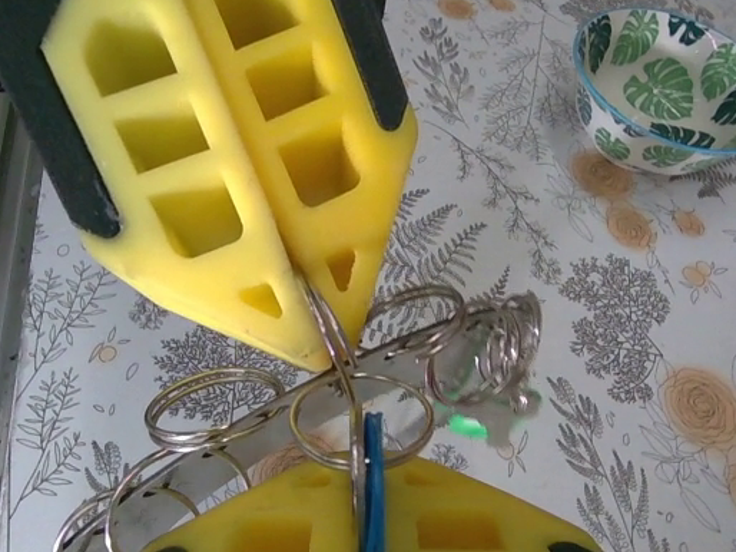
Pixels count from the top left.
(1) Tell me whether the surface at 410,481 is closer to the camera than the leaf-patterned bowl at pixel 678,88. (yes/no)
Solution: Yes.
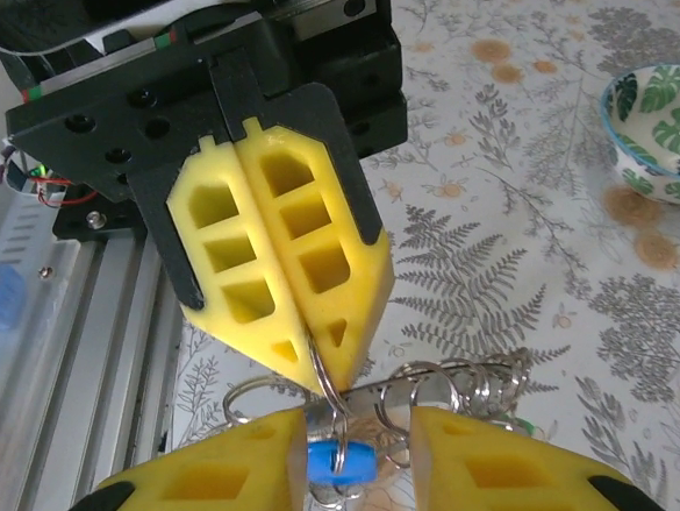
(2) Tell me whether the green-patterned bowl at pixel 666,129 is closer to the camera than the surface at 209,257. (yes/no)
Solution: No.
